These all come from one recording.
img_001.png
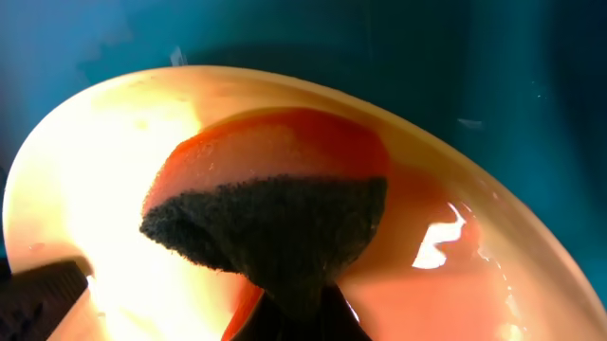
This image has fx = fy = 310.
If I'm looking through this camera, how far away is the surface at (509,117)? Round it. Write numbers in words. Seven centimetres.
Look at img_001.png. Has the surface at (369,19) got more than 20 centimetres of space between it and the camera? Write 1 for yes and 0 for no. 0
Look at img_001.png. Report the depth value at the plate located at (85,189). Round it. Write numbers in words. Eleven centimetres.
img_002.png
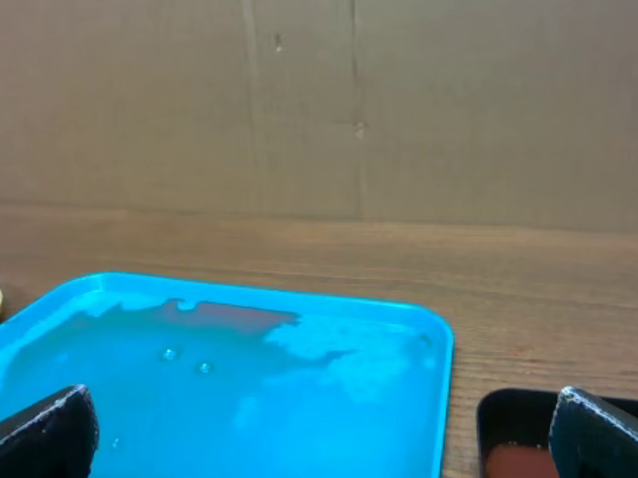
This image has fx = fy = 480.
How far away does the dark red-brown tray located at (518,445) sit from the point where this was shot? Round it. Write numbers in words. Thirty centimetres.
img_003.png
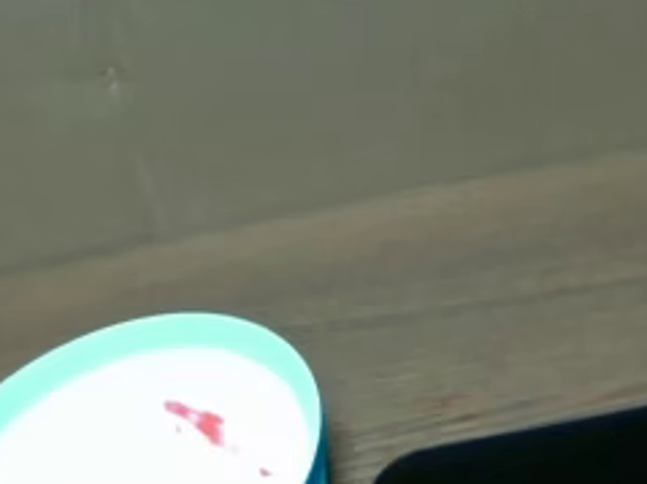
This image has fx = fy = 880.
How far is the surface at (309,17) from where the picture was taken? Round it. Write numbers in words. Fifty-nine centimetres.
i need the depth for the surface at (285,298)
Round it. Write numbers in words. Fifty-four centimetres.
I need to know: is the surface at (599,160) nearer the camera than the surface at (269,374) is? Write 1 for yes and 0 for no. 0
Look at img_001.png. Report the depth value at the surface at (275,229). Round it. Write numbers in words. Seven centimetres.
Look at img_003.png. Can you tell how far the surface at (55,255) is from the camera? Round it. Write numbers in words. Sixty-seven centimetres.
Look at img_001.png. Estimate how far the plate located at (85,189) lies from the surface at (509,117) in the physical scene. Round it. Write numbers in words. Fourteen centimetres.
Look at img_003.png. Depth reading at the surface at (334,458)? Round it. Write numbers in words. Forty centimetres.
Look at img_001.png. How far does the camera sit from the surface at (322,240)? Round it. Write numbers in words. Seven centimetres.
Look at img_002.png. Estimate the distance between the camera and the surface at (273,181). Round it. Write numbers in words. Sixty-eight centimetres.
